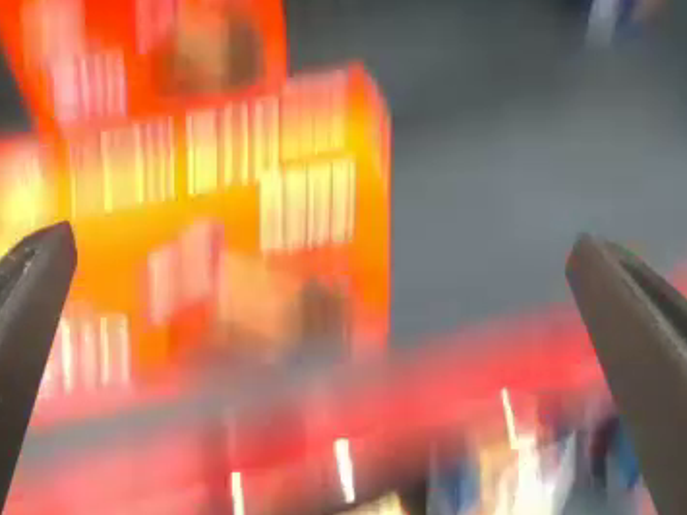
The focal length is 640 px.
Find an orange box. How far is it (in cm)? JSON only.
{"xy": [140, 18], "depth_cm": 39.4}
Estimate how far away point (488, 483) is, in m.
0.495
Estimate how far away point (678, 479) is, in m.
0.088
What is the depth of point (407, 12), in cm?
48.3
